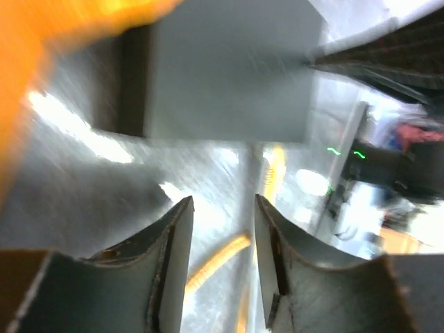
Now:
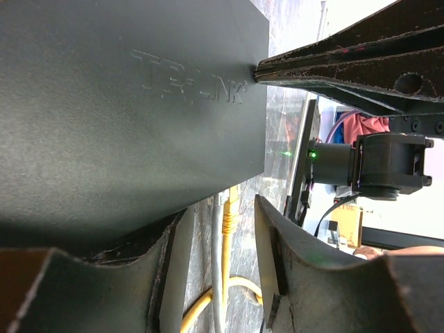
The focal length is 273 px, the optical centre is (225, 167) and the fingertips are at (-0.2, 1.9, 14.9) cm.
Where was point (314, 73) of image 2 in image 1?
[353, 58]
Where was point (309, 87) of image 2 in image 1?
[351, 74]
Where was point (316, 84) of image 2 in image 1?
[356, 70]
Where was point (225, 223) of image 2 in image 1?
[267, 176]
